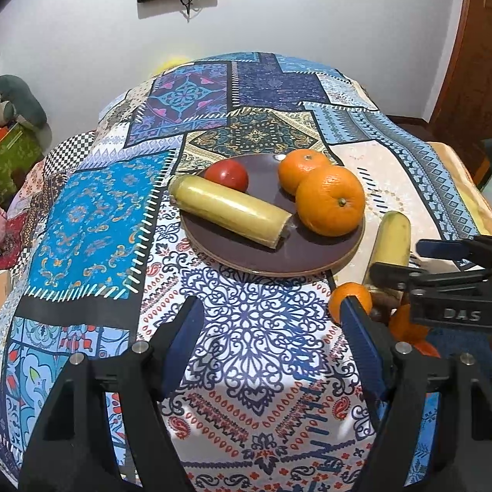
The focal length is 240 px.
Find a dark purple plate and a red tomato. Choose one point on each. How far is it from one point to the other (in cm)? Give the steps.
Dark purple plate: pixel (305, 252), depth: about 21.7 cm
Red tomato: pixel (228, 172), depth: about 23.0 cm
Gap across the image: about 10.9 cm
Depth gap = 23.0 - 21.7 = 1.3 cm
Straight-line distance = sqrt(gap across the image^2 + depth gap^2) = sqrt(10.9^2 + 1.3^2) = 11.0 cm
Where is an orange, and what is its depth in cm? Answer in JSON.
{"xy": [299, 161], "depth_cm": 24.9}
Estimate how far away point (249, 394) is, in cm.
13.1
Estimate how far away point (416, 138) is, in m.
0.351
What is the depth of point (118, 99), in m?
0.489
